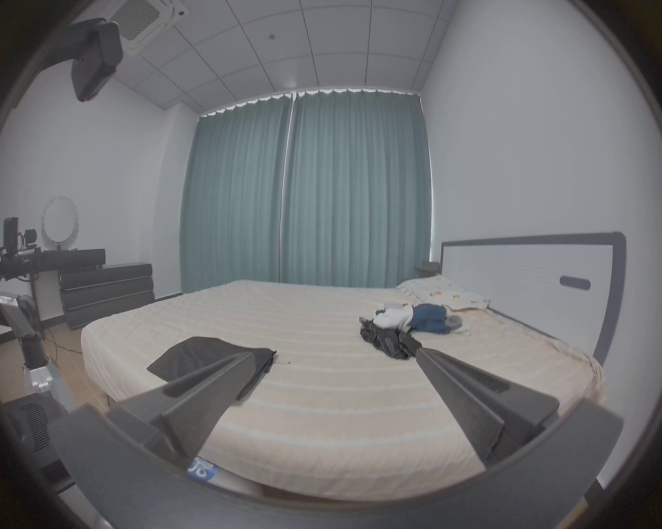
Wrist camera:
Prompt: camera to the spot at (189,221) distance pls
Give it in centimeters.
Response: About 209.3 centimeters from the camera.

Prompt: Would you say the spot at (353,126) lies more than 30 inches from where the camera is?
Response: Yes

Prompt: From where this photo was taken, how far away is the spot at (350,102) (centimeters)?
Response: It's about 178.1 centimeters away.

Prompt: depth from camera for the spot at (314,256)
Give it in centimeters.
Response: The spot at (314,256) sits about 198.4 centimeters away.

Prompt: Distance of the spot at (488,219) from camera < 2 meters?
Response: Yes

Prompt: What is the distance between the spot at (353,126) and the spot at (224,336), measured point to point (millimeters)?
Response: Around 2390 millimeters.

